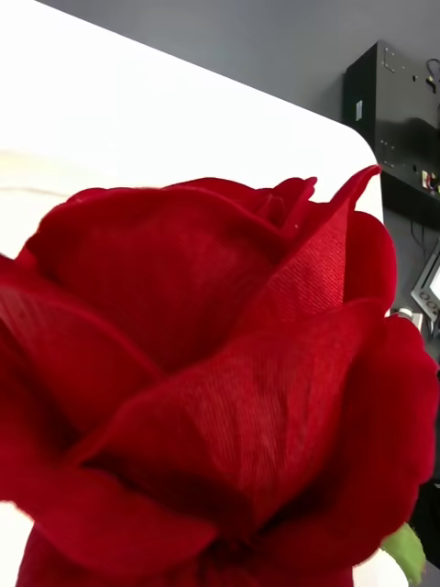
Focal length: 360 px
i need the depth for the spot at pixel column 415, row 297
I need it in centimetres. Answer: Depth: 159.3 centimetres.
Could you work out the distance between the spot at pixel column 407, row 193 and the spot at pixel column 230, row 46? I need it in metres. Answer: The distance is about 0.918 metres.
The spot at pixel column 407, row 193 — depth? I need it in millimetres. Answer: 1482 millimetres, roughly.
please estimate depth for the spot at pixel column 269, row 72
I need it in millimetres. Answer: 1438 millimetres, roughly.
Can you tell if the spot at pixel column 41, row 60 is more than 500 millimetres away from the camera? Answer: no
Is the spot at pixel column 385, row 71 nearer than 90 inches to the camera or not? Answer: yes
